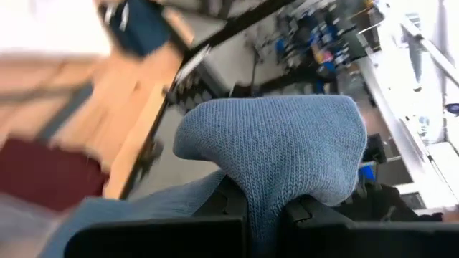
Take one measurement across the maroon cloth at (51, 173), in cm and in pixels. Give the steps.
Real span: about 8.3 cm
Endpoints: (44, 205), (58, 148)
Span in the image = sqrt((58 - 44)^2 + (205 - 148)^2) = 59 px
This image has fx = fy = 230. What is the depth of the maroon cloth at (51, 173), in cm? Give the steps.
Depth = focal length * real span / span in the image = 230 * 8.3 / 59 = 32.4 cm
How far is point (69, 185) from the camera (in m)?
0.35
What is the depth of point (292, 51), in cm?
561.3
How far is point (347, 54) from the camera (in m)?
5.22
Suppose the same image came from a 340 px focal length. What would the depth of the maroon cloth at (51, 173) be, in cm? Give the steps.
Depth = focal length * real span / span in the image = 340 * 8.3 / 59 = 47.8 cm
